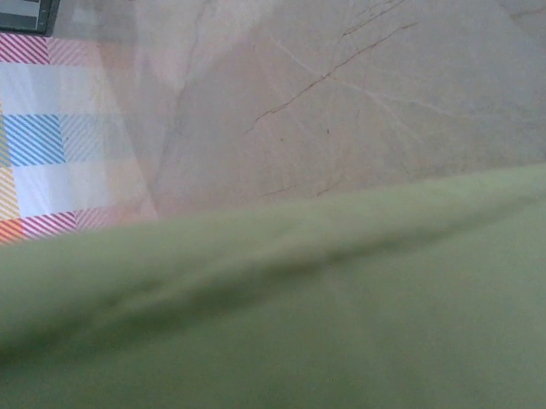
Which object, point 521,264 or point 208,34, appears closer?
point 521,264

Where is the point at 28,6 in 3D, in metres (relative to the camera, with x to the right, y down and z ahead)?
(-0.291, -0.235, 0.420)

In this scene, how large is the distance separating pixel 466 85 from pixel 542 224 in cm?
2.9

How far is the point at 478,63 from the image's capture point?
7.0 centimetres

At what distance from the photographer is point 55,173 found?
63.3 centimetres

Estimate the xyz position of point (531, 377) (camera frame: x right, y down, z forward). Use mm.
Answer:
(44, 30, 63)

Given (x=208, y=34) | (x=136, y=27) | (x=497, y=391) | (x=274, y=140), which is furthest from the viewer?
(x=136, y=27)

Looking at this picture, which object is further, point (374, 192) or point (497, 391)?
point (374, 192)

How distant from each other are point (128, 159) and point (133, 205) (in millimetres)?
36

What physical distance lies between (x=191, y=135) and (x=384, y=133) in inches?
4.42

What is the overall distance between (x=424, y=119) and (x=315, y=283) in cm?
4.7

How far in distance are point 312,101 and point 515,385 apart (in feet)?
0.265

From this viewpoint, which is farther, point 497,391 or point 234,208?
point 234,208

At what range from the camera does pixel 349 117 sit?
0.097 m

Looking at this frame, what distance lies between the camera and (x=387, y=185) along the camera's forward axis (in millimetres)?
90

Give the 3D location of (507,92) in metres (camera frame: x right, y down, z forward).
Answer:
(0.042, -0.020, 0.067)

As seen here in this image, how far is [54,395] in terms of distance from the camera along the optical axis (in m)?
0.061

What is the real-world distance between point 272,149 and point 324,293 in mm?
55

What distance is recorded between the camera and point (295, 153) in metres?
0.116

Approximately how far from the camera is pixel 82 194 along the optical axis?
1.567ft

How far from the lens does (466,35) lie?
0.071m

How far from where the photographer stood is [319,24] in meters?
0.100

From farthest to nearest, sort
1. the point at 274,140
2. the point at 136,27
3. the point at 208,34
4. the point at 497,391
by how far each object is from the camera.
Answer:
the point at 136,27 > the point at 208,34 > the point at 274,140 > the point at 497,391
